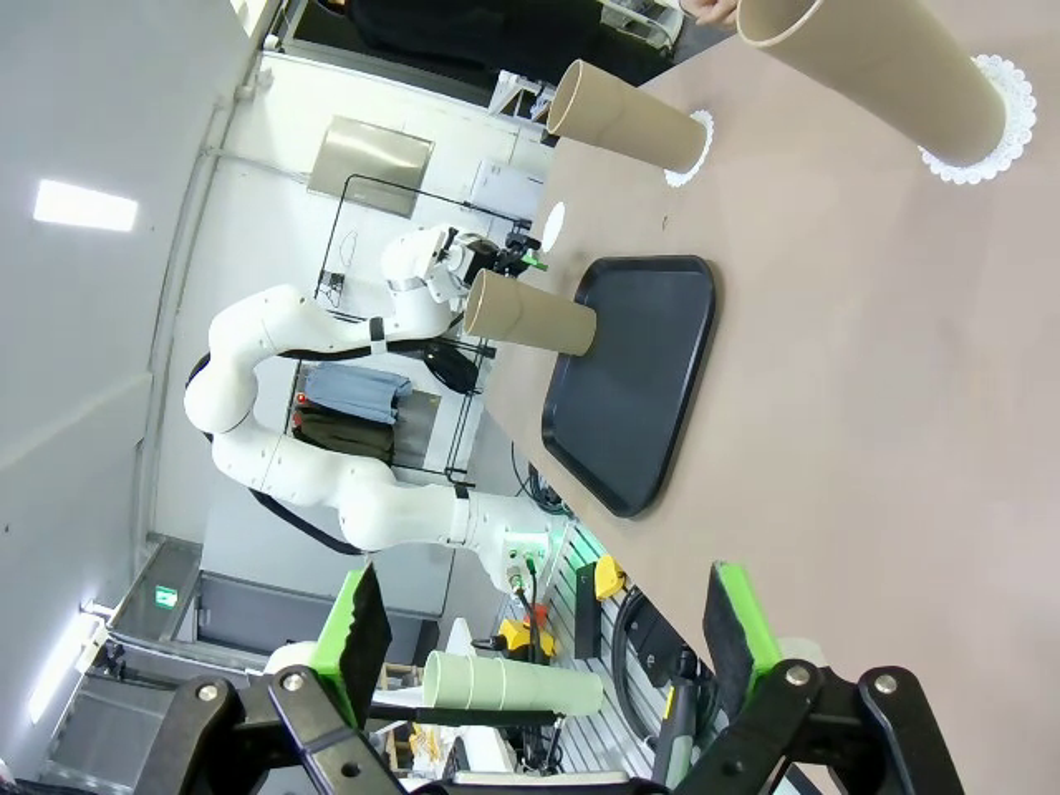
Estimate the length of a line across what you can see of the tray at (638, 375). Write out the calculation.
Real size ≈ 26.4 cm
Edge pixels: (593, 492), (662, 255)
Apparent size = √((662 - 593)² + (492 - 255)²) = 247 px
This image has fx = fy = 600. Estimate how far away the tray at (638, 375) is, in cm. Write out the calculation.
Distance = focal length · real size / apparent size = 600 · 26.4 / 247 = 64.1 cm
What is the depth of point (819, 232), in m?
0.402
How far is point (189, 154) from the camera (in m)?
3.355
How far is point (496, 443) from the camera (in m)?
4.216
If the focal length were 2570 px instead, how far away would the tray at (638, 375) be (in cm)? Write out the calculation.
Distance = focal length · real size / apparent size = 2570 · 26.4 / 247 = 274.7 cm
